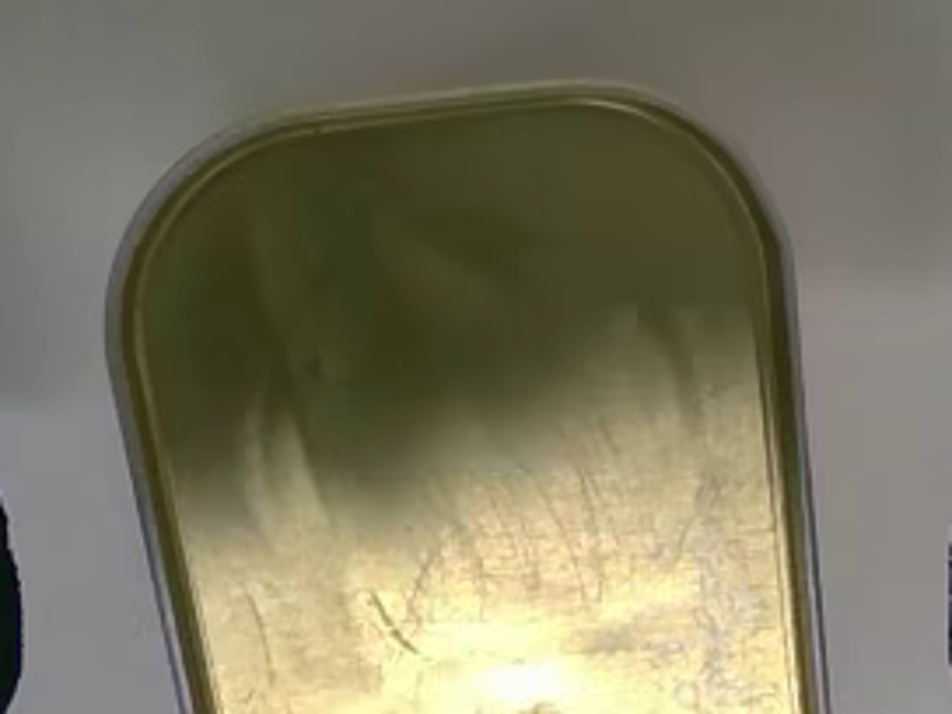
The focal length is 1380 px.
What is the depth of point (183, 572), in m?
0.114
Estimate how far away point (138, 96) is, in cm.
14.9
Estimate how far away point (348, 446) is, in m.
0.113
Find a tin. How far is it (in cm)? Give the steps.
Location: (481, 484)
Endpoints: (177, 681), (814, 583)
Span in the image = √((814 − 177)² + (681 − 583)²) = 644 px
True span ≈ 5.5 cm
Depth = focal length × true span / span in the image = 1380 × 5.5 / 644 = 11.8 cm
